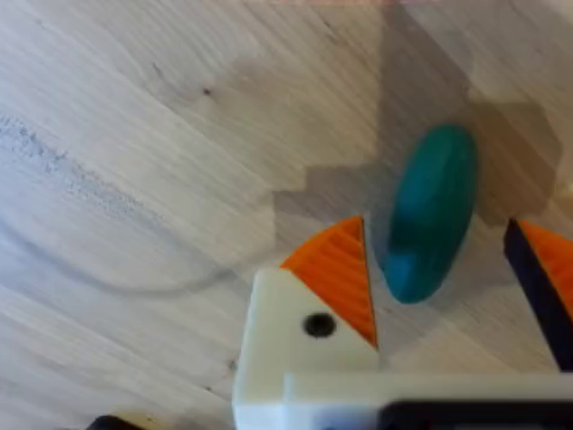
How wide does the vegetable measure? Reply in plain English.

Maybe 1.2 inches.

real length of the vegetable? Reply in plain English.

About 3.2 inches.

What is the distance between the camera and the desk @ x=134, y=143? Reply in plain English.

It's about 7.4 inches away.

